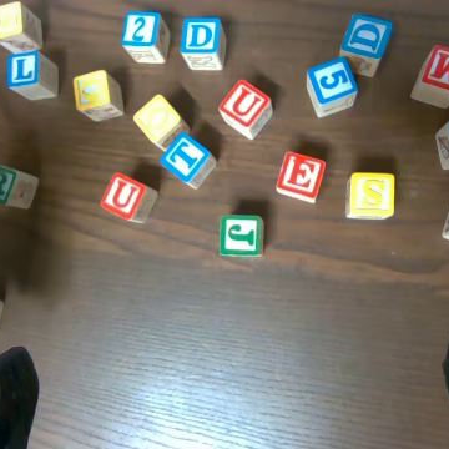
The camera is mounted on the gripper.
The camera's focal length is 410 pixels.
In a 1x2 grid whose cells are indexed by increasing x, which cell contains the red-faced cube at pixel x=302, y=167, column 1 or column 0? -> column 1
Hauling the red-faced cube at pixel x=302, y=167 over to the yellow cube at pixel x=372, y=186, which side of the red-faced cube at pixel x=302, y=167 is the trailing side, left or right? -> left
